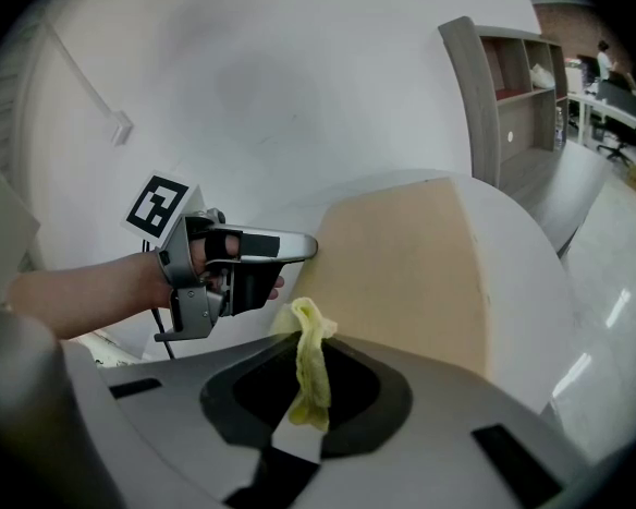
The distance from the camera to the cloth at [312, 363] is 9.6 centimeters.
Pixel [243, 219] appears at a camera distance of 54.0 centimeters.
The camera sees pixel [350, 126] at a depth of 39.5 centimeters.
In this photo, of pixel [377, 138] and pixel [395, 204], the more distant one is pixel [377, 138].
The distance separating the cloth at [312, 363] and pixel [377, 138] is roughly 56.5 centimeters.
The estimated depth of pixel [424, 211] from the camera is 13.5 centimeters.
